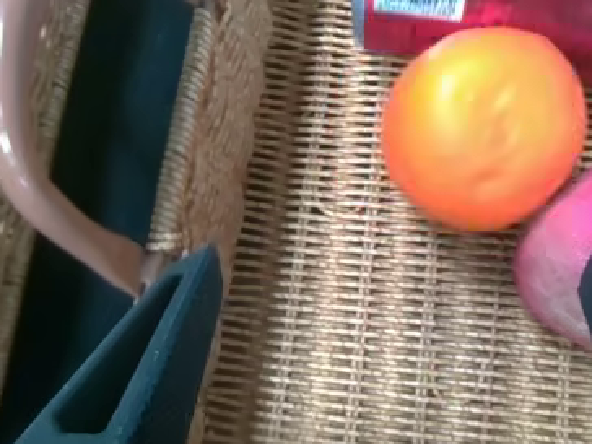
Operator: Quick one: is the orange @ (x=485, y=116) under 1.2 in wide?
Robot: nope
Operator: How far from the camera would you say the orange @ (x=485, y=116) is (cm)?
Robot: 18
